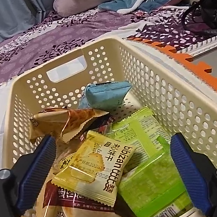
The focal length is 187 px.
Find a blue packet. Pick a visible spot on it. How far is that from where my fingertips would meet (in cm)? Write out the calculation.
Where the fingertips would meet: pixel (115, 138), depth ≈ 12.9 cm
Blue packet: pixel (105, 93), depth ≈ 25.6 cm
Ahead = object depth − fingertip depth = 25.6 − 12.9 = 12.7 cm
Right of the fingertips ≈ -1.2 cm
Down from the fingertips ≈ -2.7 cm
Distance = √(ahead² + right² + down²) = √(12.7² + (-1.2)² + (-2.7)²) = 13.0 cm
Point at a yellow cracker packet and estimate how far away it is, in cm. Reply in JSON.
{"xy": [96, 169], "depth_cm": 14.7}
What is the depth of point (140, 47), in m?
0.494
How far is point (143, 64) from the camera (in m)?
0.235
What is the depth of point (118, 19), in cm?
100.5
